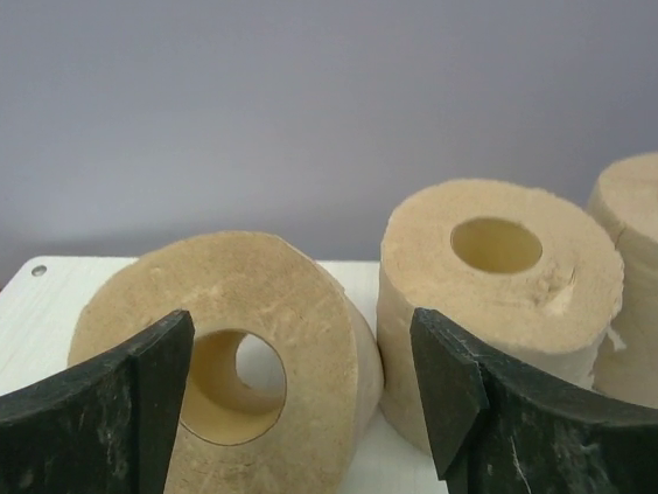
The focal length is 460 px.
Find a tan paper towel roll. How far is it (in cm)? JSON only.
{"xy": [511, 259], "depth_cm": 22.9}
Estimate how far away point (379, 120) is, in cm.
33.2
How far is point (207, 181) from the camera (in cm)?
36.8
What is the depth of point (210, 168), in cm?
35.9
